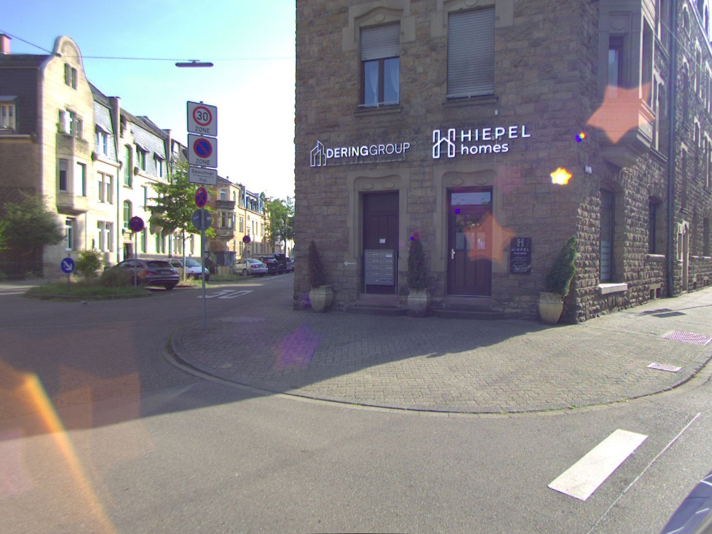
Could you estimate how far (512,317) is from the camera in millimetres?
9981

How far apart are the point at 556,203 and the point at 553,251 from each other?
1.05m

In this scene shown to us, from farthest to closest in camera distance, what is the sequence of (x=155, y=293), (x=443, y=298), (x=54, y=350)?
1. (x=155, y=293)
2. (x=443, y=298)
3. (x=54, y=350)

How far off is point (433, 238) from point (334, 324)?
3.29 metres

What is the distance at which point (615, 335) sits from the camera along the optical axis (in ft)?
27.4

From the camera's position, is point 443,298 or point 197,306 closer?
point 443,298

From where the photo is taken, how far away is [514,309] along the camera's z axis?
1012 centimetres

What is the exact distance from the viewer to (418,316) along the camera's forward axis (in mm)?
10388

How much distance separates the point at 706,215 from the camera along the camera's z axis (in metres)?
21.6

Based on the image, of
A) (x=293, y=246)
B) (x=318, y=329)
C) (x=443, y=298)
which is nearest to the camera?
(x=318, y=329)

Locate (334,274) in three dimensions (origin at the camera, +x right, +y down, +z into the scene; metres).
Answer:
(-0.57, 0.20, 11.61)

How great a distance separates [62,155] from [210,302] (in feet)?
69.0

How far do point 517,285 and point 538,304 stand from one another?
590mm

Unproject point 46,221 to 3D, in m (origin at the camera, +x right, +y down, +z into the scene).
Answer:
(-18.33, -2.58, 26.36)

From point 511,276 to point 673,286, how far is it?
10.6 meters

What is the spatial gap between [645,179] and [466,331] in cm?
943

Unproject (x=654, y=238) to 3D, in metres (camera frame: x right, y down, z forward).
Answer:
(11.01, -1.00, 16.17)

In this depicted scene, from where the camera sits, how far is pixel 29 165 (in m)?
27.5

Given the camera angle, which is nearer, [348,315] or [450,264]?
[348,315]

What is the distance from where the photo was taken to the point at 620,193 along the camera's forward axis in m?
12.5

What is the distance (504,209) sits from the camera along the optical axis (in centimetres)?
1017

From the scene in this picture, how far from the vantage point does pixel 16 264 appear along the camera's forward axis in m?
26.3

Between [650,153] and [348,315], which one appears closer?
[348,315]
